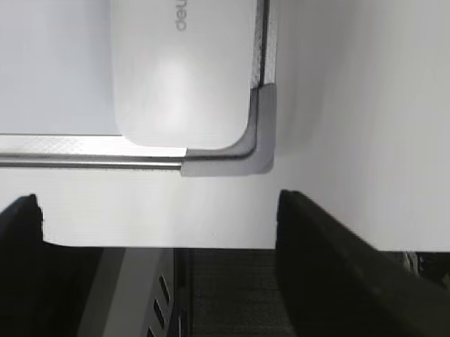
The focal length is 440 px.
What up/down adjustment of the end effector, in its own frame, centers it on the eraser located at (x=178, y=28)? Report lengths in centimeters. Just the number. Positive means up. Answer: 3.0
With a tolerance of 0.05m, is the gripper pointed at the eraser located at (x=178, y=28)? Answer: Yes
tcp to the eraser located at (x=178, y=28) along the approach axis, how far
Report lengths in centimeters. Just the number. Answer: 11.1
